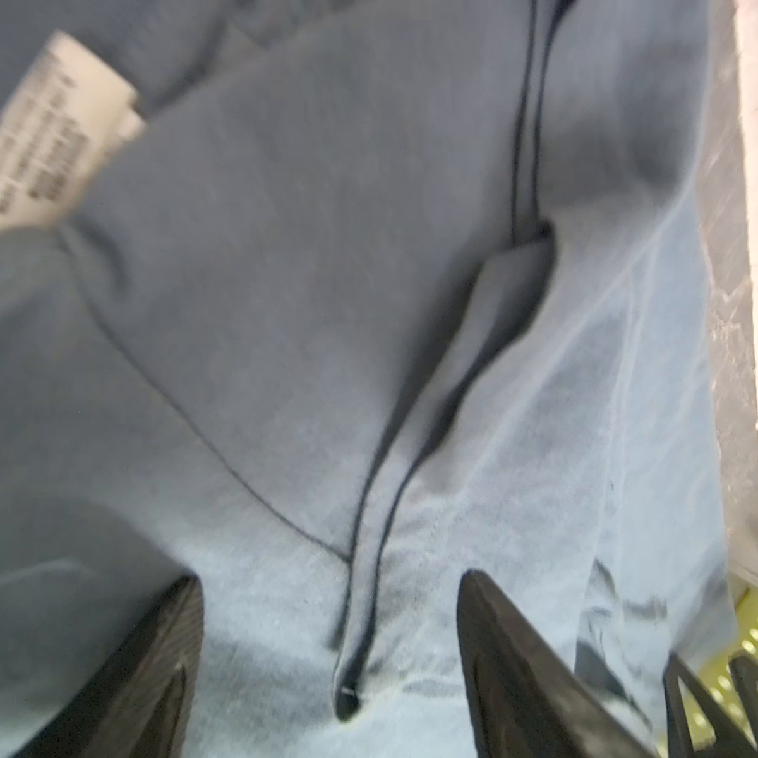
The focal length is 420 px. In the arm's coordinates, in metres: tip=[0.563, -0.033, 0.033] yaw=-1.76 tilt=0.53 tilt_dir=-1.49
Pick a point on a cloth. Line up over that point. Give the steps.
Cloth: at (337, 372)
Going straight down, the gripper lands at: (301, 567)
Error right in the image ≈ 0.011 m
Error up in the image ≈ 0.046 m
Image right, in the arm's axes = (cos(yaw), sin(yaw)) = (cos(-1.76), sin(-1.76)) = (-0.188, -0.982)
Image up, in the arm's axes = (-sin(yaw), cos(yaw)) = (0.982, -0.188)
Move = error right * image right + error up * image up = 0.011 * (-0.188, -0.982) + 0.046 * (0.982, -0.188) = (0.043, -0.019) m
New position = tip + move = (0.563, -0.033) + (0.043, -0.019) = (0.606, -0.052) m
Distance to move = sqrt(0.043^2 + (-0.019)^2) = 0.047 m
Lined up before moving (within 0.02 m)? 0.047 >= 0.02, so no
